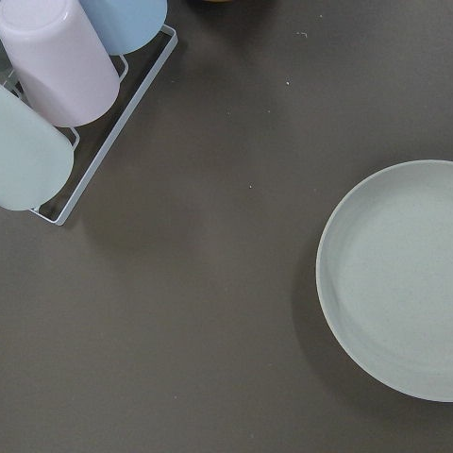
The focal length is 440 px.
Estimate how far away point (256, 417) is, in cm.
37.9
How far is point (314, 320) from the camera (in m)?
0.390
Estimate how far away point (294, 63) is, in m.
0.436
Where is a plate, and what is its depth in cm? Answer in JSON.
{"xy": [418, 277], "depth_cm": 38.5}
